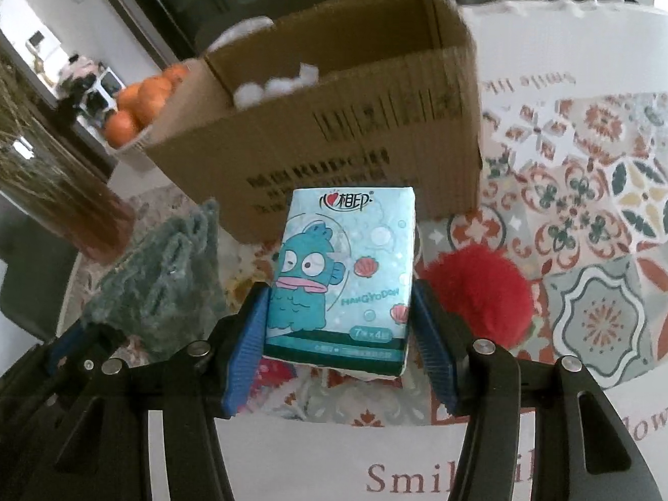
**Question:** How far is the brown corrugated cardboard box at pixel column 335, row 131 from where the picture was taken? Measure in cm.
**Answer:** In this image, the depth of the brown corrugated cardboard box at pixel column 335, row 131 is roughly 17.7 cm.

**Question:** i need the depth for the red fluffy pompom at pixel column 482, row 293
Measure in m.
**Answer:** In this image, the depth of the red fluffy pompom at pixel column 482, row 293 is roughly 0.153 m.

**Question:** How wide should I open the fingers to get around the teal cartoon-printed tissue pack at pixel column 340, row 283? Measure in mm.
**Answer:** Side to side, the width of the teal cartoon-printed tissue pack at pixel column 340, row 283 is about 50 mm.

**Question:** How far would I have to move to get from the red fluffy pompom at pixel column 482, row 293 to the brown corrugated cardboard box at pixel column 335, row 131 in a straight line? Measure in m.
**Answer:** The straight-line distance between the red fluffy pompom at pixel column 482, row 293 and the brown corrugated cardboard box at pixel column 335, row 131 is 0.123 m.

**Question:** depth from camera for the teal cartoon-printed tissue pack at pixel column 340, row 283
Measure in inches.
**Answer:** The teal cartoon-printed tissue pack at pixel column 340, row 283 is at a depth of 4.2 in.

